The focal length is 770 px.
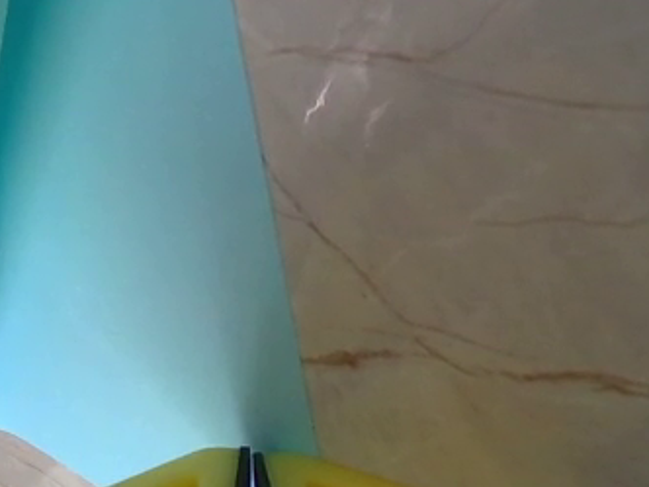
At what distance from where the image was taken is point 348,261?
65mm

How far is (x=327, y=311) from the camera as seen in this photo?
0.07m

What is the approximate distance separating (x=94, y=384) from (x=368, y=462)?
0.153ft

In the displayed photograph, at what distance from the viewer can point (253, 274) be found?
0.07m

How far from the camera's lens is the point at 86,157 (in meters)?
0.08

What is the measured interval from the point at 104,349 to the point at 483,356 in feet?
0.18

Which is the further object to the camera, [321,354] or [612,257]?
[321,354]

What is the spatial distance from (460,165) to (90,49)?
35 mm

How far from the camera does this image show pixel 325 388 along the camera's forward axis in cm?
7.8

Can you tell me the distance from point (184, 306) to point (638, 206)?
0.05 metres

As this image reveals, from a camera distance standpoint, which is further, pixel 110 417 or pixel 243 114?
pixel 110 417

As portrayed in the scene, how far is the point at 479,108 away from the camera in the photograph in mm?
50

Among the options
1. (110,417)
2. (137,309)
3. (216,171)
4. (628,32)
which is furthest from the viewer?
(110,417)

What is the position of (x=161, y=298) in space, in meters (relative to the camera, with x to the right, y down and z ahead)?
(-0.018, 0.006, 0.085)

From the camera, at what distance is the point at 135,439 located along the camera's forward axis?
0.11 metres

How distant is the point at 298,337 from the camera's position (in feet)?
0.25

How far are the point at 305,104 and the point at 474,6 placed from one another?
0.052 feet

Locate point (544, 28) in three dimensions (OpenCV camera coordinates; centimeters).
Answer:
(1.3, -1.2, 4.5)

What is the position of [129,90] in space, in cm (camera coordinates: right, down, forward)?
(-1.7, -1.4, 6.7)

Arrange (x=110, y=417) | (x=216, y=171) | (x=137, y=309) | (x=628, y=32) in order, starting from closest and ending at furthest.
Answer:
(x=628, y=32)
(x=216, y=171)
(x=137, y=309)
(x=110, y=417)

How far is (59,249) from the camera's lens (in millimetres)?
90

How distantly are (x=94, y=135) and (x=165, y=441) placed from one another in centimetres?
5.1
